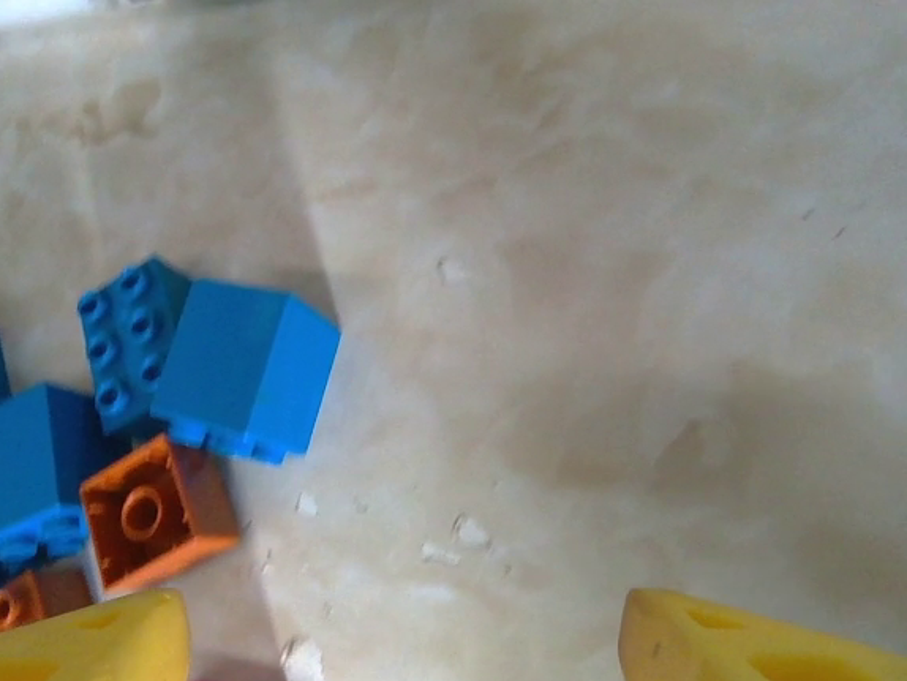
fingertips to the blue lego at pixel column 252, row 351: Left: 38 mm, up: 13 mm, forward: 75 mm
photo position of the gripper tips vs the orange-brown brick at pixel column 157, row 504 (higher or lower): Lower
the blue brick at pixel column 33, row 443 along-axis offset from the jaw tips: 80 mm
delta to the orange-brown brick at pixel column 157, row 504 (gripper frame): Left: 68 mm, down: 32 mm, forward: 73 mm
